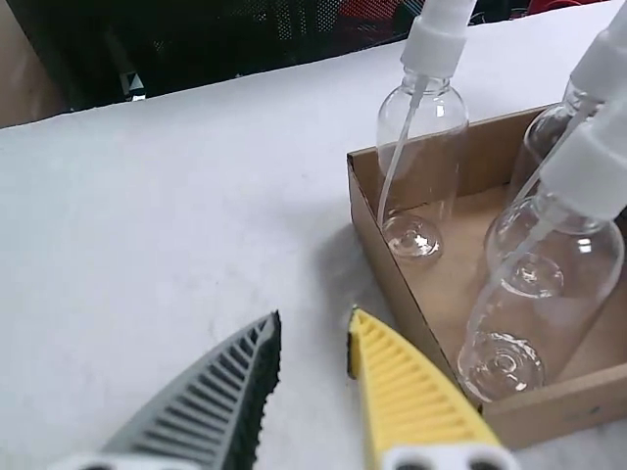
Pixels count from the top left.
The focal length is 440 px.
### Estimate depth: the surface at (x=359, y=284).
About 25.4 cm.

### Give the 3D distance separating the surface at (x=216, y=169) and the surface at (x=274, y=275).
approx 10.2 cm

### How far away from the viewer does the surface at (x=216, y=169) sit?
I'd estimate 31.9 cm.

### From the camera's point of view, is the surface at (x=322, y=260) more than 50 cm away? Answer yes or no.
No.

### Camera-to-surface at (x=250, y=247) range?
About 27.5 cm from the camera.

### does the surface at (x=274, y=275) exceed 20 cm in distance from the camera
Answer yes or no.
Yes.

### How far does the camera sit from the surface at (x=116, y=380)?
Somewhere near 22.9 cm.

